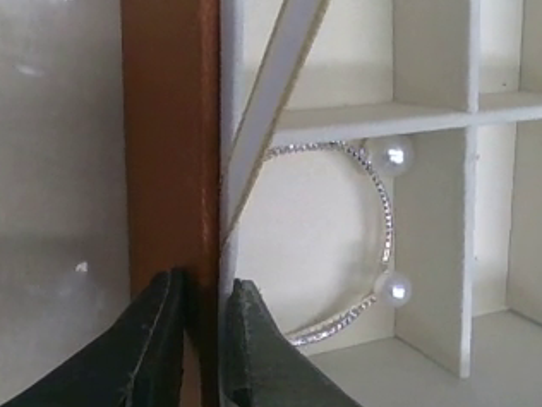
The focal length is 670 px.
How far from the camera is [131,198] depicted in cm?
18.0

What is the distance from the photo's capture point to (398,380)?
21.5 centimetres

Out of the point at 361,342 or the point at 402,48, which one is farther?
the point at 361,342

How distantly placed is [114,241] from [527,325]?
5.97 inches

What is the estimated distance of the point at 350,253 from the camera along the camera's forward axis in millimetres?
216

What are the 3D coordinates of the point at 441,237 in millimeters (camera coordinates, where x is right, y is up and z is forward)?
(52, -10, 207)

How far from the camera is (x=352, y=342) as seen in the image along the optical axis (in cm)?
22.6

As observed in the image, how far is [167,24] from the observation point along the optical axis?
13.6 centimetres

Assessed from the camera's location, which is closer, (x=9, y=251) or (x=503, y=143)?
(x=9, y=251)

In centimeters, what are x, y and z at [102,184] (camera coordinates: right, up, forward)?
(-4.6, 0.5, 18.0)

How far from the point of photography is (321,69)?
0.194 meters

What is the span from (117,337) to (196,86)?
0.157 ft

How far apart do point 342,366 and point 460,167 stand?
7.4 centimetres

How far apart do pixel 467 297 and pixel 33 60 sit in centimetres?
14.2

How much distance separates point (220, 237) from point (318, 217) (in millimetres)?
80

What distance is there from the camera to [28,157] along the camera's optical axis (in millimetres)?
170

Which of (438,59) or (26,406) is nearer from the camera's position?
(26,406)

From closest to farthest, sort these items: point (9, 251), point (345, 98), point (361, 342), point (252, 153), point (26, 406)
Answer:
point (26, 406)
point (252, 153)
point (9, 251)
point (345, 98)
point (361, 342)

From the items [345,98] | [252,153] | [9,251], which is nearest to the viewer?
[252,153]

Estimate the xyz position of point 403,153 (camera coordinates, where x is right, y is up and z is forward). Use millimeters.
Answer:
(41, 16, 209)

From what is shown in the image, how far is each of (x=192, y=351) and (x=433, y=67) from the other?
0.354 feet

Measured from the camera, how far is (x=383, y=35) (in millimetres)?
203

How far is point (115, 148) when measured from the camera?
0.590 ft
